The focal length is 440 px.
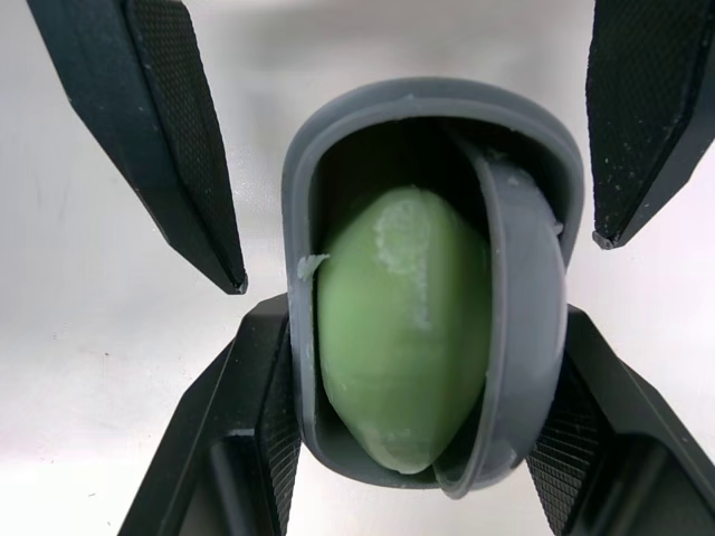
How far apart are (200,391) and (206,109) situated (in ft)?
0.147

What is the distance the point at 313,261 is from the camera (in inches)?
2.48

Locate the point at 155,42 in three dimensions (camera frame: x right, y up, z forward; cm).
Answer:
(-2.8, 3.1, 6.0)

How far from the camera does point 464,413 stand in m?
0.061

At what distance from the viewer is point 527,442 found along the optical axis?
2.39 inches

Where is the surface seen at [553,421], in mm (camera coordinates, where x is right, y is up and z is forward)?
(29, -23, 65)

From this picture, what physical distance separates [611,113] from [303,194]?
55 mm

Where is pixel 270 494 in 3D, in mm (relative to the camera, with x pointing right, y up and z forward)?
(-12, -31, 61)

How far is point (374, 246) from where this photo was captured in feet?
0.186

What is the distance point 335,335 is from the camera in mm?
60

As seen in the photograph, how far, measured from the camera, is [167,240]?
0.073 meters

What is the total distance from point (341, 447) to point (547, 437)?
3.3cm

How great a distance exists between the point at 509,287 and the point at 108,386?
12.4cm

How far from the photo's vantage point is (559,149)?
0.070 m

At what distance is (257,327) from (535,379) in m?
0.042

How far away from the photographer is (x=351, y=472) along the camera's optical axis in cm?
7.2

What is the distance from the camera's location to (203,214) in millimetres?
68

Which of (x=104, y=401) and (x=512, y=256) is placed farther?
(x=104, y=401)

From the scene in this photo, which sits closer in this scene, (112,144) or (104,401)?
(112,144)

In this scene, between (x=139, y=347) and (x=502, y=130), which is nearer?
(x=502, y=130)
